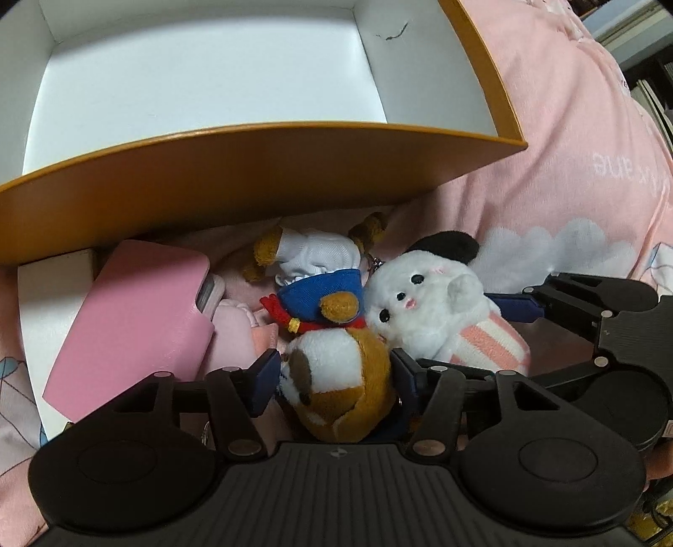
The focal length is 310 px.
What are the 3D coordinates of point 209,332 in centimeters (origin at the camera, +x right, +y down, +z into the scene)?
(-6.0, 2.3, 13.6)

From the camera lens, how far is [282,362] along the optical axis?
14.3 centimetres

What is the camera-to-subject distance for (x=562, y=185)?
0.161m

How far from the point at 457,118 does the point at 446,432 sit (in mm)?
173

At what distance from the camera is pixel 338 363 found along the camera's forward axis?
0.433 feet

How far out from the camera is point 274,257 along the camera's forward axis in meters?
0.152

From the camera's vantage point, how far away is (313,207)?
18.6cm

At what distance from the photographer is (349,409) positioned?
12.7cm

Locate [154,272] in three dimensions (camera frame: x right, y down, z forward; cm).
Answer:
(-9.1, -0.5, 13.6)

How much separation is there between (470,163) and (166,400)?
164 millimetres

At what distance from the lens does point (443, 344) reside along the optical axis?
15.1 cm

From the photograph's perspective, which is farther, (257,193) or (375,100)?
(375,100)

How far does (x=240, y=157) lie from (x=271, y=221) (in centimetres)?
9.2

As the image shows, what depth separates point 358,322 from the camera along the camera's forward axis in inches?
6.14

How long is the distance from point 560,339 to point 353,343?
5.91 inches

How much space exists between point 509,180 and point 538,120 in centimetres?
5.7

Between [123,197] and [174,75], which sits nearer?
[123,197]

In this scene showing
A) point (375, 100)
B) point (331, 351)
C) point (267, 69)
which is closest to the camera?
point (331, 351)

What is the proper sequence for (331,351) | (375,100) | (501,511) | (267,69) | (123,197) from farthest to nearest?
(375,100), (267,69), (331,351), (123,197), (501,511)

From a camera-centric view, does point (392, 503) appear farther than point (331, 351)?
No

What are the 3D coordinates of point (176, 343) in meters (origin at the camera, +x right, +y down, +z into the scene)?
(-0.071, 0.027, 0.122)

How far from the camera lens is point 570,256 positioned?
16.8 centimetres
